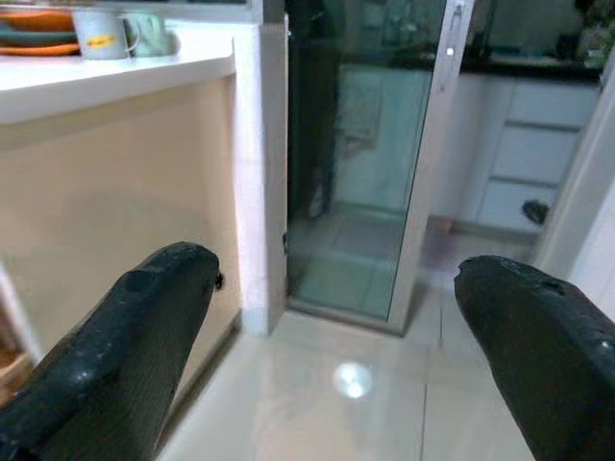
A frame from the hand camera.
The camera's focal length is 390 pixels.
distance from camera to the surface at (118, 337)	0.061 metres
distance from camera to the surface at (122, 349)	0.061 metres
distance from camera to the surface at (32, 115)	0.450 metres
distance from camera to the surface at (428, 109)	0.875 metres
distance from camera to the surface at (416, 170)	0.937 metres
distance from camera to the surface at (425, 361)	1.100 metres
